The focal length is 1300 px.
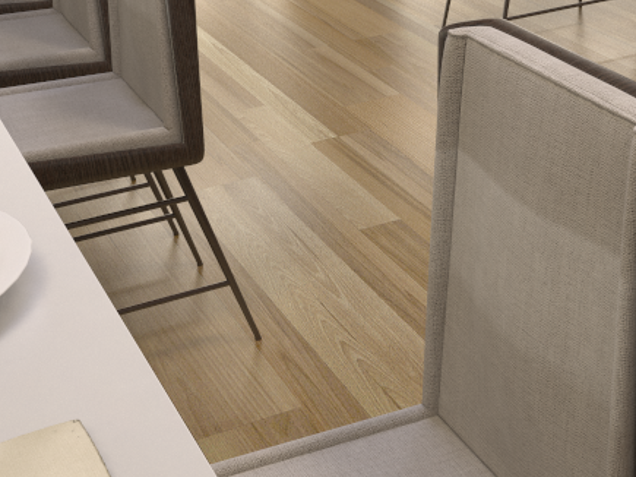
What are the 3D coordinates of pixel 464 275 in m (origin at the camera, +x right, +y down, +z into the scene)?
(0.15, 0.04, 1.34)

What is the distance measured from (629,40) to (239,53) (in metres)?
1.26

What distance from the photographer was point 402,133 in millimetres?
3497

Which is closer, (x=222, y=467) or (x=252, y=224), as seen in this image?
(x=222, y=467)

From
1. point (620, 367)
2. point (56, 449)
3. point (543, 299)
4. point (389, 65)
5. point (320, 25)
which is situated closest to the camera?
point (56, 449)

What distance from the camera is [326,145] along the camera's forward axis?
347 cm

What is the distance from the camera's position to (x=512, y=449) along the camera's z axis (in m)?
1.29

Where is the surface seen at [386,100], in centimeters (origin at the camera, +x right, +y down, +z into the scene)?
(20, -40, 375)

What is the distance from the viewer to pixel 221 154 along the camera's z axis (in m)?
3.48

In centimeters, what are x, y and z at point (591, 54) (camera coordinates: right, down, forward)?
(85, -57, 395)

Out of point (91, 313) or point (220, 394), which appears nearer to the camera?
point (91, 313)

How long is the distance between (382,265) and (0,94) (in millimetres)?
846

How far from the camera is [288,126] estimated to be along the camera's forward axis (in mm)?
3625

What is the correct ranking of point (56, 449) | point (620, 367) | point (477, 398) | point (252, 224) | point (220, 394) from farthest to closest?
point (252, 224) → point (220, 394) → point (477, 398) → point (620, 367) → point (56, 449)

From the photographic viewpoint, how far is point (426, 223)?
298 cm

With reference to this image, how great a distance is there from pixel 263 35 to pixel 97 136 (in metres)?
2.14

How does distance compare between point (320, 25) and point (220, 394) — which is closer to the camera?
point (220, 394)

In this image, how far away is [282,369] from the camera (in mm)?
2467

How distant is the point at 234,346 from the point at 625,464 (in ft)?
5.02

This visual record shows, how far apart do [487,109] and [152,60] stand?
1.26 m

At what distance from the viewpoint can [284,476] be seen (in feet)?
4.51

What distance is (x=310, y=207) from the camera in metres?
3.12

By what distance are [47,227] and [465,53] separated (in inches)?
17.2
